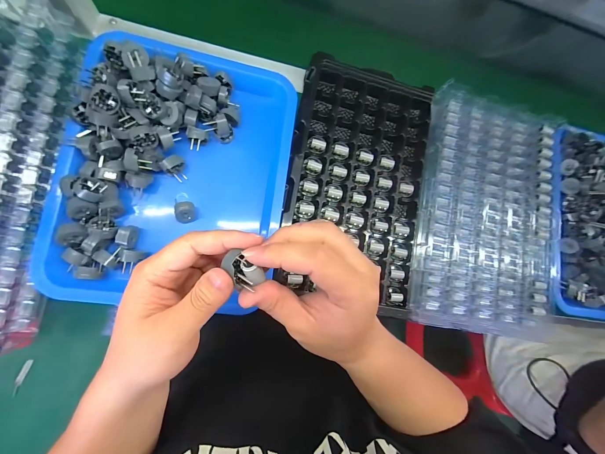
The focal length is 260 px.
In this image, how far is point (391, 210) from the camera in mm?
394

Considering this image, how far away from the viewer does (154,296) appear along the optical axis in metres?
0.18

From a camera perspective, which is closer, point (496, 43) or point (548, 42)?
point (548, 42)

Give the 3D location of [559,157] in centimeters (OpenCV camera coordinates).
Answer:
(43.5, -11.7, 44.3)

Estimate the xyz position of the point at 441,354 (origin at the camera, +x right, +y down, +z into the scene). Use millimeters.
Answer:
(507, 465, 957)

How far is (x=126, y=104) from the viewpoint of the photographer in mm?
306

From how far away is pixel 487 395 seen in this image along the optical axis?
0.80 metres

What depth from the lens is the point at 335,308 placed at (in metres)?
0.18

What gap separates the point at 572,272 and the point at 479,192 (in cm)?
22.5

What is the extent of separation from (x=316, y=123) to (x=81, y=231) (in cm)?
33.9

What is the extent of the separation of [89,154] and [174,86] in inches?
5.08

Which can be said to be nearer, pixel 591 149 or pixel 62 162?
pixel 62 162

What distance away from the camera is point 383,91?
0.41m

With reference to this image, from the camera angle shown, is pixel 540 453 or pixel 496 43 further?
pixel 496 43

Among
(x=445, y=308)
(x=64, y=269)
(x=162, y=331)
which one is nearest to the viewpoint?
(x=162, y=331)

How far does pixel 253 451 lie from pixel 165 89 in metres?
0.41

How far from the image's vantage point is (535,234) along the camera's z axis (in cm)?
40.9

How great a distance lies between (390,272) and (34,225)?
0.44 meters

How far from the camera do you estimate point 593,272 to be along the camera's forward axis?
1.426 ft

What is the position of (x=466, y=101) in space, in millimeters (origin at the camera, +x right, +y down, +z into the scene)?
(261, -199, 418)

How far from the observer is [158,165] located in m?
0.33

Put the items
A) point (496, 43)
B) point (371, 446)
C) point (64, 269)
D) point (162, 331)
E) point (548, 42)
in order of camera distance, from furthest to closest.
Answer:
point (496, 43) → point (548, 42) → point (64, 269) → point (371, 446) → point (162, 331)

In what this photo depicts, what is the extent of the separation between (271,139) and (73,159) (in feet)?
0.79
